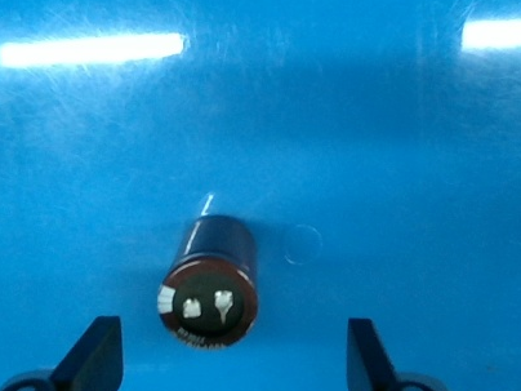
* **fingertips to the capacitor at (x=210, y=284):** 3.7 cm
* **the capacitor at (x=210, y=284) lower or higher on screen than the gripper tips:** higher
